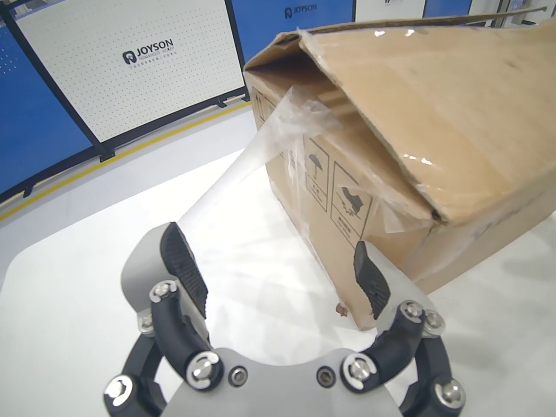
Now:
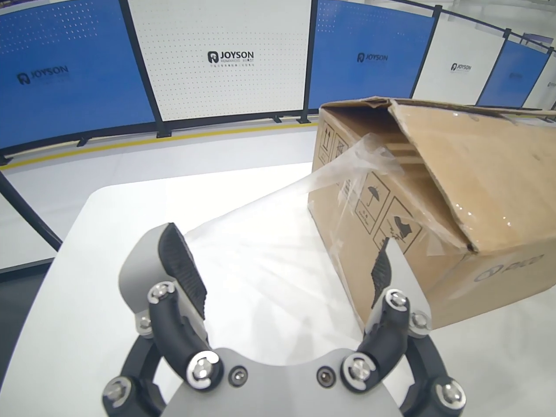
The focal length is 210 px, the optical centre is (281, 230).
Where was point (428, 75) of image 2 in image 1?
[363, 13]
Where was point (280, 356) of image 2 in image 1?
hidden
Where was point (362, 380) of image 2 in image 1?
on the gripper
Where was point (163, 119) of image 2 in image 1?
[100, 140]
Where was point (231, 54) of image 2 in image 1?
[148, 48]
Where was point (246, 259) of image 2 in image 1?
hidden
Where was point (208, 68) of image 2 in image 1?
[129, 70]
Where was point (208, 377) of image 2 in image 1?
on the gripper
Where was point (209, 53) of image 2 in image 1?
[124, 54]
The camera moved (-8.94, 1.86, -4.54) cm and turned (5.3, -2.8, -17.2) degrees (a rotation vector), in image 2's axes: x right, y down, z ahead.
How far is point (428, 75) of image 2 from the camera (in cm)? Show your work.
In image 1: (363, 13)
Lens distortion: too large to triangulate
Estimated depth ≈ 248.8 cm
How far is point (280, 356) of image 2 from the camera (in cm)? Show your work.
In image 1: hidden, so can't triangulate
Estimated depth ≈ 21.3 cm
